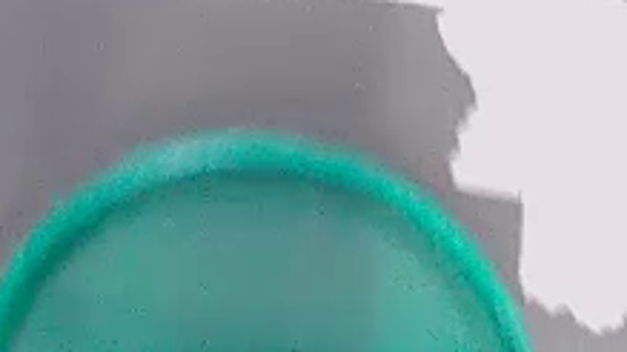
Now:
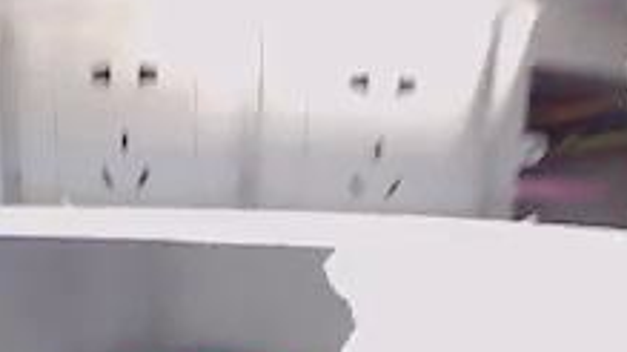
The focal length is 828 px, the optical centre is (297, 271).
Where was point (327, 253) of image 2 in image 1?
[440, 13]
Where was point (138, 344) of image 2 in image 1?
[187, 115]
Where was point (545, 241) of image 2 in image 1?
out of view
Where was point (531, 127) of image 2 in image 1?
out of view
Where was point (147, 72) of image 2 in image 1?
out of view
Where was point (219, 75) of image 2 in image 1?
out of view
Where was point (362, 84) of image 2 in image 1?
out of view
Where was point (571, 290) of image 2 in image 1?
out of view
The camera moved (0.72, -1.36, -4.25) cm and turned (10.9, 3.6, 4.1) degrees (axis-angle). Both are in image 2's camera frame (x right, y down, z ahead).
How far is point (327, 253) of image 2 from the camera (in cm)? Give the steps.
Same point in image 1: (440, 13)
Lens distortion: too large to triangulate
Depth by eye ≈ 16.8 cm
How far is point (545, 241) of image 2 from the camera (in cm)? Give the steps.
Same point in image 1: out of view, so can't triangulate
Depth by eye ≈ 17.1 cm
